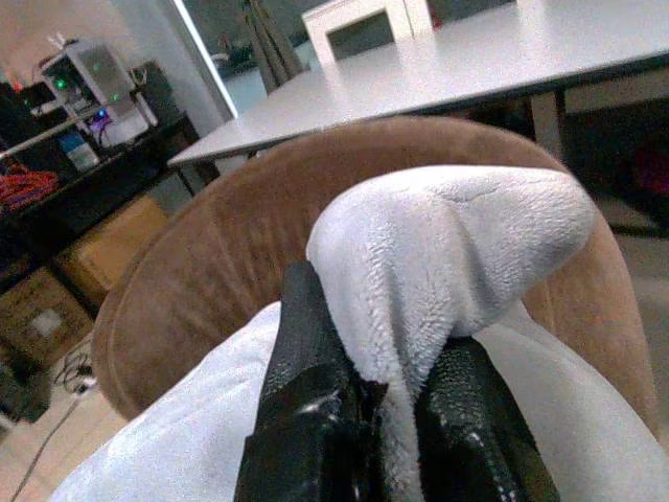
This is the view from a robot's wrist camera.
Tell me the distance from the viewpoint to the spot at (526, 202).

6.9 cm.

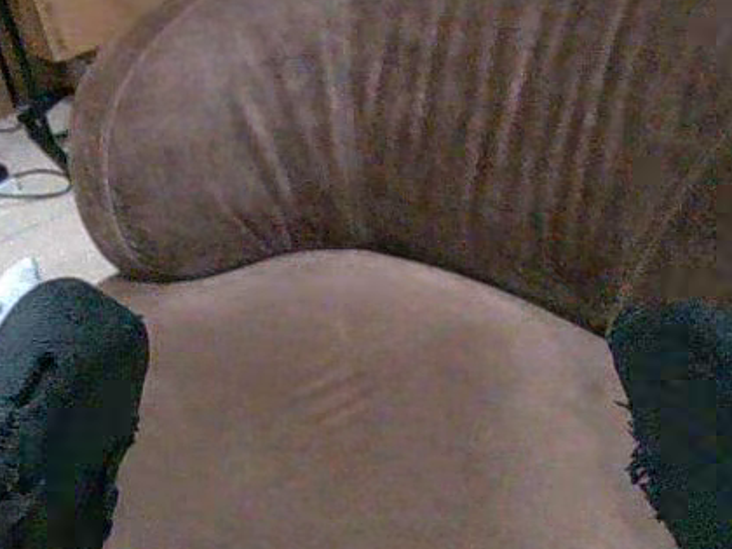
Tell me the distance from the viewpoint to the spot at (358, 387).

63.2 cm.

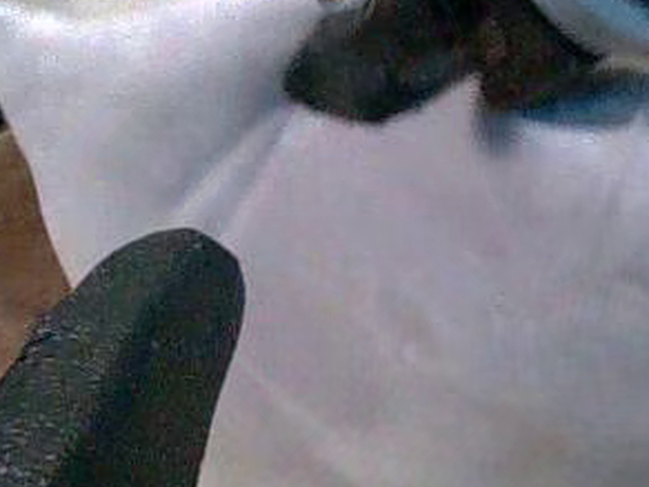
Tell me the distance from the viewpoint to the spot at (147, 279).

8.5 cm.

